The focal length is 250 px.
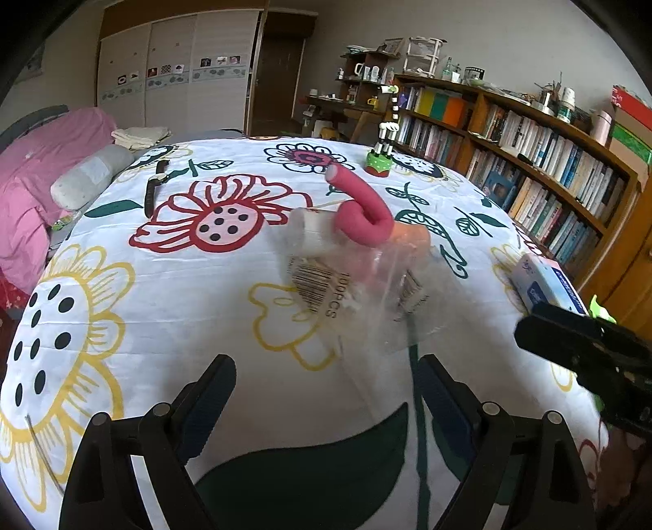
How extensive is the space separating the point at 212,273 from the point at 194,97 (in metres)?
3.59

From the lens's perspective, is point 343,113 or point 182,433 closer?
point 182,433

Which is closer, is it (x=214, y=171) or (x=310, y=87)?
(x=214, y=171)

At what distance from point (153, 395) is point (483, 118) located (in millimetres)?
1430

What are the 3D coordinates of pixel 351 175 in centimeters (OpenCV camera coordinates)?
(1.5, -7.0, 14.7)

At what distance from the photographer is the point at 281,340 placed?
0.523 ft

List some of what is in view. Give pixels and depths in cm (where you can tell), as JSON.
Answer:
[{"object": "bookshelf", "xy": [529, 162]}, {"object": "pink foam roller", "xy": [364, 212]}, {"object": "wristwatch", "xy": [155, 183], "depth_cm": 24.5}, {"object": "flowered tablecloth", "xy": [195, 294], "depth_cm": 17.0}, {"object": "clear plastic bag", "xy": [350, 294]}, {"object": "green-based zebra toy", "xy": [381, 157], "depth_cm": 37.6}]

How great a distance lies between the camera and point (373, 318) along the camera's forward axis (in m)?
0.17

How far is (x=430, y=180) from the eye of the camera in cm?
44.1

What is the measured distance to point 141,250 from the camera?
7.39 inches

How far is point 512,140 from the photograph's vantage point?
0.76 metres

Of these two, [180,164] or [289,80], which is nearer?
[180,164]

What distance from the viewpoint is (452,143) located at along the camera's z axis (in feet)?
3.62

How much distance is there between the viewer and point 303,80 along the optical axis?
11.344 feet

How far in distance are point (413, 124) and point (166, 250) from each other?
1.71 metres

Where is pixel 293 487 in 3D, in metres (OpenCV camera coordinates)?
(-0.018, 0.103, 0.099)

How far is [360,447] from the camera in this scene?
0.12 m

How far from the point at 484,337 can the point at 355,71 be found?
2587 mm
